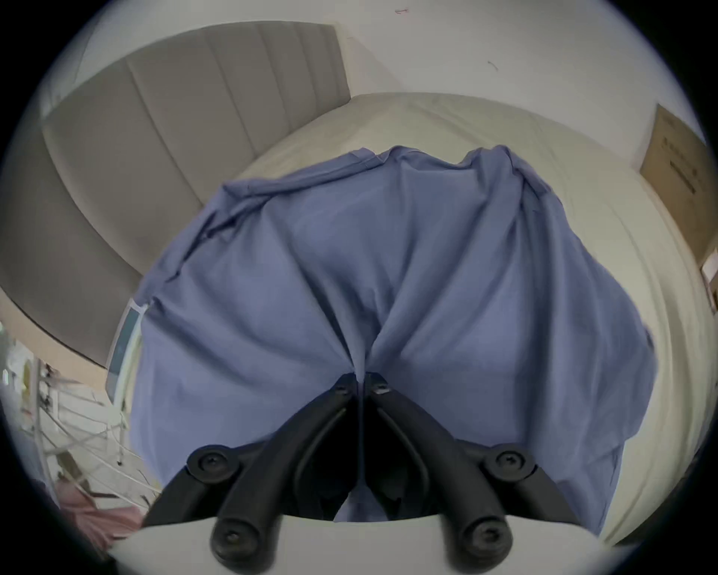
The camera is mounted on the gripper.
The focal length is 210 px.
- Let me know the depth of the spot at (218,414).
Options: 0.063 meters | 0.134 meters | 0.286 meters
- 0.134 meters
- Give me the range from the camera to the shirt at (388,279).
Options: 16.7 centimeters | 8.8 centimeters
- 16.7 centimeters
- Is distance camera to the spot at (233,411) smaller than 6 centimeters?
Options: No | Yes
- No
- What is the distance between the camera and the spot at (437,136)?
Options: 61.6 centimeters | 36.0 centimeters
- 36.0 centimeters
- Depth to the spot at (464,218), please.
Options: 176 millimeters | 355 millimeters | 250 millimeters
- 176 millimeters
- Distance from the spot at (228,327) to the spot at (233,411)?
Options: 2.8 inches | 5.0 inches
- 2.8 inches
